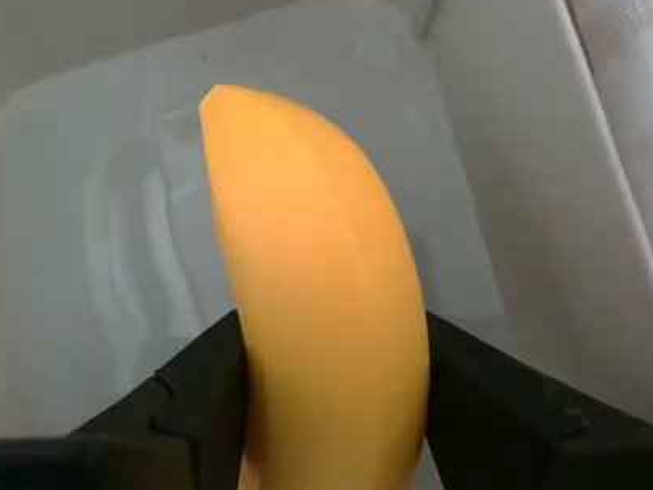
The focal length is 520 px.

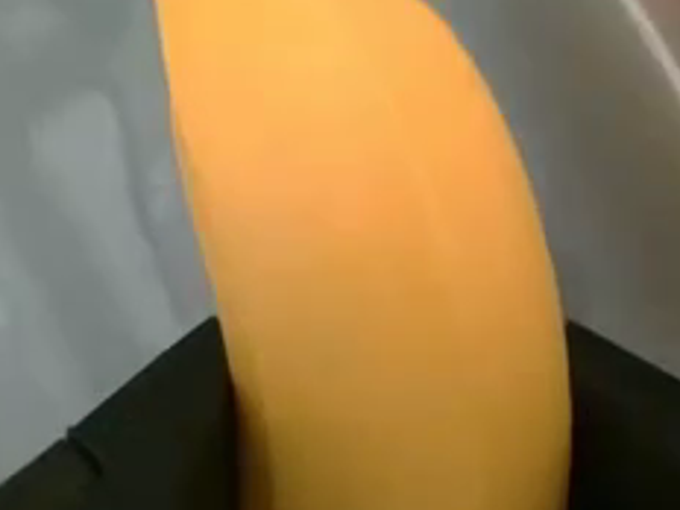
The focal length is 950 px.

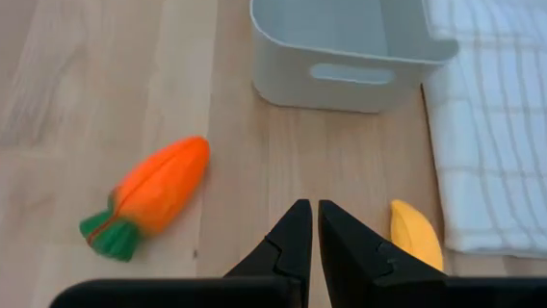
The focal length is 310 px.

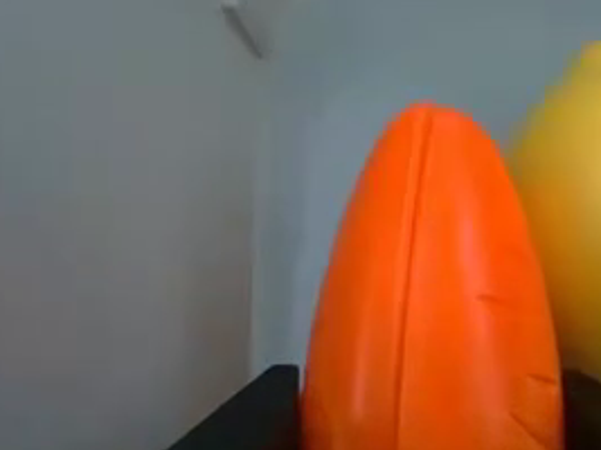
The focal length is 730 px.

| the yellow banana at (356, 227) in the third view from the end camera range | 8 cm |
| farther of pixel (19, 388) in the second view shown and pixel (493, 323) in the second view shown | pixel (19, 388) in the second view shown |
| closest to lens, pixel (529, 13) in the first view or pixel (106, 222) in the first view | pixel (529, 13) in the first view |
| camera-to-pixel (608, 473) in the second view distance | 9 cm |
